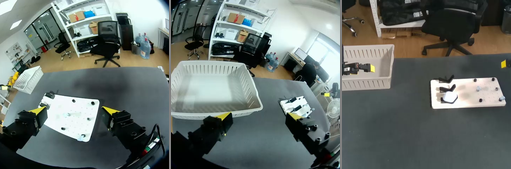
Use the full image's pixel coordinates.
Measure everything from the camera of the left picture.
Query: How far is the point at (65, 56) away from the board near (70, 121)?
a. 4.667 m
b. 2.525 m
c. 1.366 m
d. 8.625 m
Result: b
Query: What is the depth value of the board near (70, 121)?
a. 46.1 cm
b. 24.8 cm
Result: b
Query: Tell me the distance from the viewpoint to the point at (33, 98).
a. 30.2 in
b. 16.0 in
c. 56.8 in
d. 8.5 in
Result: b
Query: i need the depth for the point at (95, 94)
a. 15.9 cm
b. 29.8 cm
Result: b
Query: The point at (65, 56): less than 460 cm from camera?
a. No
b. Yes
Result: b
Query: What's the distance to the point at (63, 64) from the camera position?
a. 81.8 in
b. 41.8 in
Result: a
